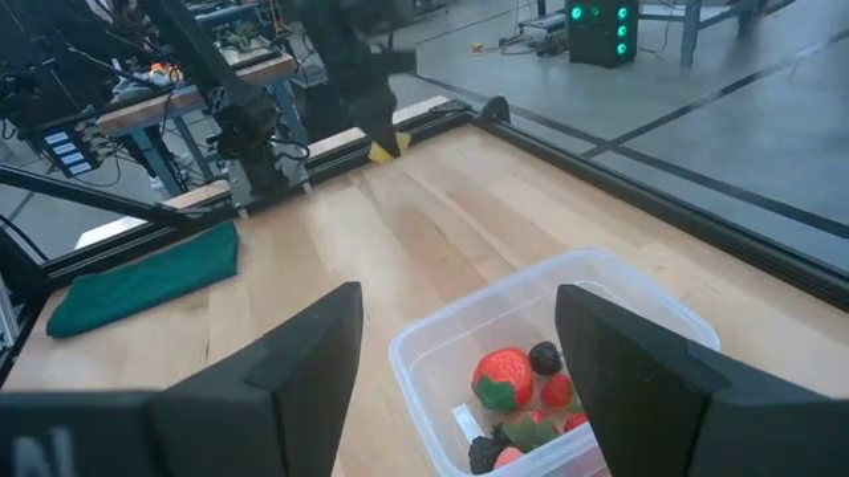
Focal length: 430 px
The red strawberry at (502, 379) within 0.27 m of the fingers' ends? (Y/N)
Answer: Y.
The dark berry at (544, 355) within 0.61 m of the fingers' ends? (Y/N)
Answer: Y.
